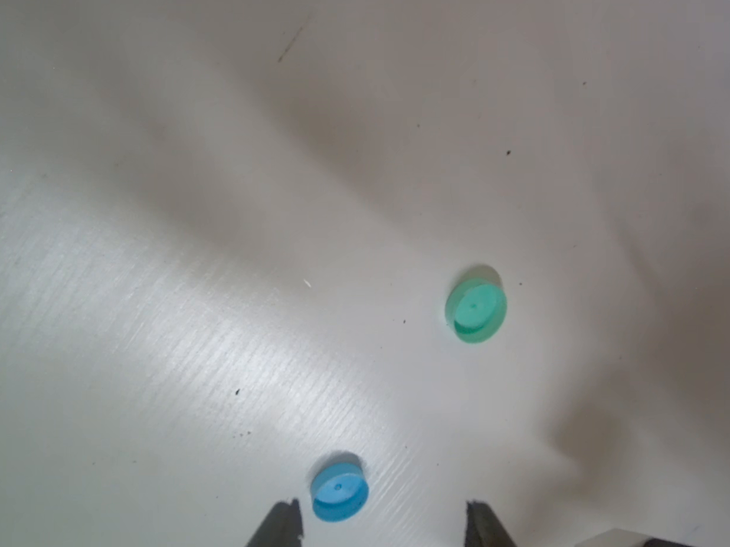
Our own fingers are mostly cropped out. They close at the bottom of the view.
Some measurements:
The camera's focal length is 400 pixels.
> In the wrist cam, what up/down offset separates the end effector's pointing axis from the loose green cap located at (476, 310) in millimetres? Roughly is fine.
5 up
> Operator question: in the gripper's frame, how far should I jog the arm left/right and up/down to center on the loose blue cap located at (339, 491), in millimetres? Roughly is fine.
20 left; 70 down
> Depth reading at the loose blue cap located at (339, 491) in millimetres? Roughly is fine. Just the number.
185
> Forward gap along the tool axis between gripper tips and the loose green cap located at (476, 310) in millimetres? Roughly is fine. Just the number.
91
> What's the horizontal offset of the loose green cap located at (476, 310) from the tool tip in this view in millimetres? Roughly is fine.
42 right
